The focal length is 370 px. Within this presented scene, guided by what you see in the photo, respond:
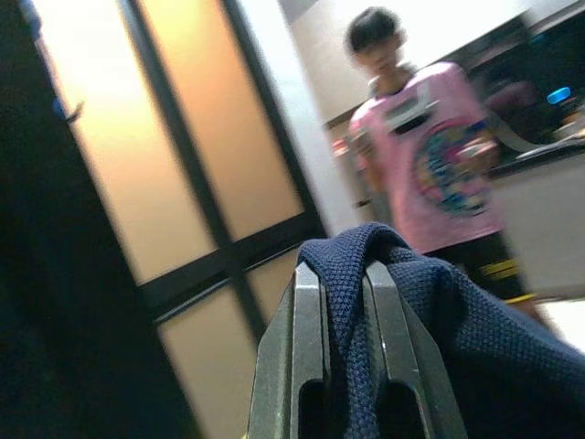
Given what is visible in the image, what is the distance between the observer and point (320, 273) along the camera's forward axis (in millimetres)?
90

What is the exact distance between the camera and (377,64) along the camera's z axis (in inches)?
45.42

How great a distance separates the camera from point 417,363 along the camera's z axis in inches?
2.70

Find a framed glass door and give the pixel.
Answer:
[173, 183]

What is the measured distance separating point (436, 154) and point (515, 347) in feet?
3.97

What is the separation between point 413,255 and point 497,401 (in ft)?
0.14

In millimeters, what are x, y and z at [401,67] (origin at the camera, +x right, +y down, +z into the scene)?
(352, -474, 1181)

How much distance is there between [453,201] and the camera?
3.971 ft

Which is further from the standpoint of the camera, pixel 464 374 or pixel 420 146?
pixel 420 146

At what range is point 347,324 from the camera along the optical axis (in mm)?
78

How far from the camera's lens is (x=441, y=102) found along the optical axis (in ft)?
3.84

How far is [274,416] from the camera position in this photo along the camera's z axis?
2.43 inches

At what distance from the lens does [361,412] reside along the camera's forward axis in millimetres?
68

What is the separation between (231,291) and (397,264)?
0.87 metres

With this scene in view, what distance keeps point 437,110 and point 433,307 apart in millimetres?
1216

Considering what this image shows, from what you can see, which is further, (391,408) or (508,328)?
(508,328)

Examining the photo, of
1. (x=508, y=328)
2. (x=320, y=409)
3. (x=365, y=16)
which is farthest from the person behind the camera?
(x=365, y=16)

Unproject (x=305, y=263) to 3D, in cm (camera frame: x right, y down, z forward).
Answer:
(0.4, 1.3, 9.7)
